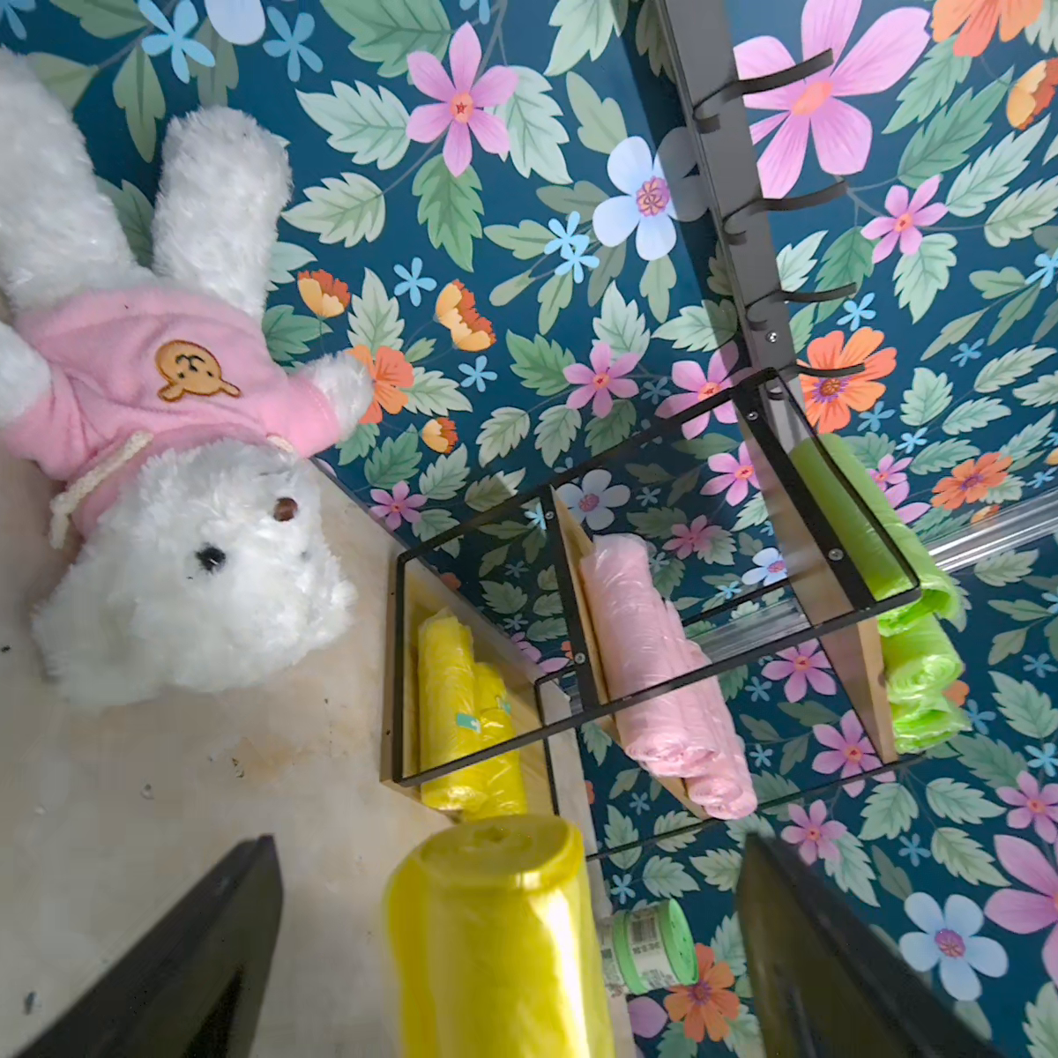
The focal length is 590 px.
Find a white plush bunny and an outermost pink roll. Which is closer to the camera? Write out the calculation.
White plush bunny: pixel (129, 383), depth ≈ 28.4 cm
Outermost pink roll: pixel (669, 740), depth ≈ 38.0 cm
Depths: 28.4 < 38.0
Closer to the camera: white plush bunny
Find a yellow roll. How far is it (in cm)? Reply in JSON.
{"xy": [446, 641], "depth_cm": 50.8}
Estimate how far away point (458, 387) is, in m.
0.543
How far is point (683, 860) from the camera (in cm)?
78.5
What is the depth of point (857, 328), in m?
0.548
